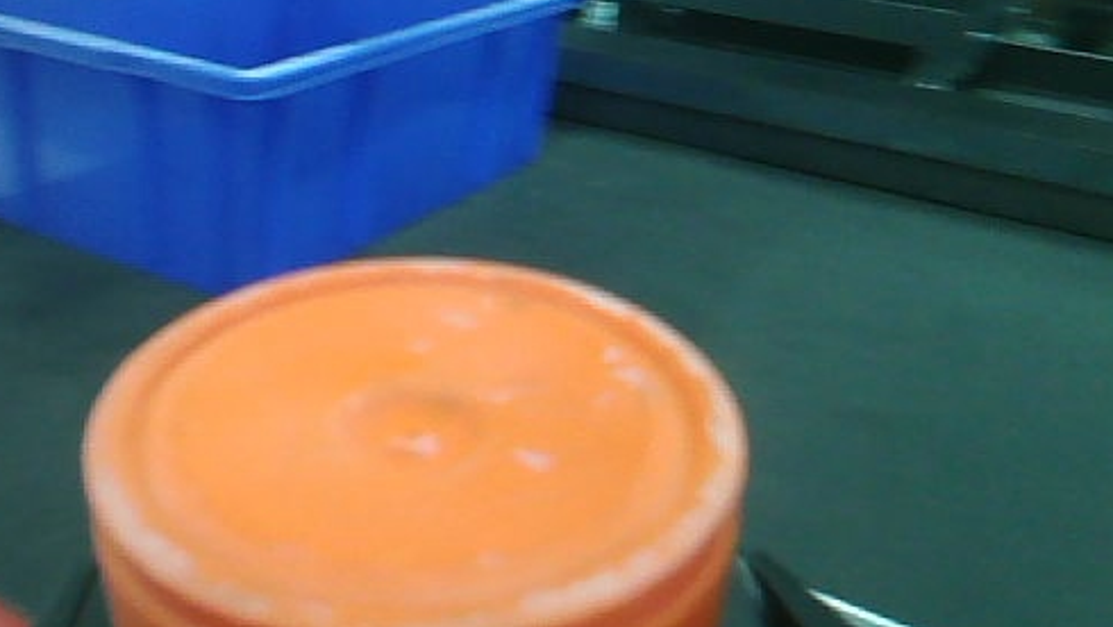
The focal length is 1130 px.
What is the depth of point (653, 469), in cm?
8.0
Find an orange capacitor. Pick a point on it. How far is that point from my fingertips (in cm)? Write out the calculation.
Where the fingertips would meet: pixel (406, 607), depth ≈ 12.0 cm
Orange capacitor: pixel (416, 569), depth ≈ 7.2 cm
Forward = object depth − fingertip depth = 7.2 − 12.0 = -4.8 cm
Right of the fingertips ≈ 0.1 cm
Down from the fingertips ≈ -1.4 cm
Straight-line distance = √(forward² + right² + down²) = √((-4.8)² + 0.1² + (-1.4)²) = 5.0 cm
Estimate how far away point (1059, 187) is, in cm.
101.6
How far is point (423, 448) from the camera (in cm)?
8.2
